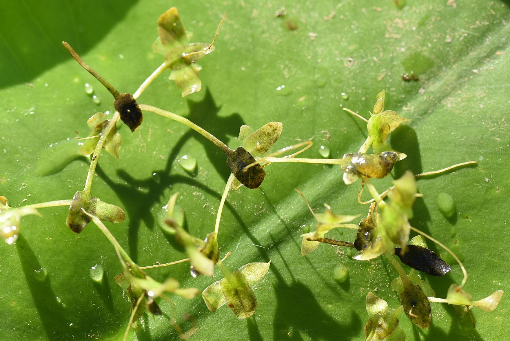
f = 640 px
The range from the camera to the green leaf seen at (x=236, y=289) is 8.0 centimeters.
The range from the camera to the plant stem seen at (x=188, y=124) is 8.2 centimeters.
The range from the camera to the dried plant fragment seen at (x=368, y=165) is 7.7 centimeters.
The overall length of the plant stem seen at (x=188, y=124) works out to 1.4 centimeters.
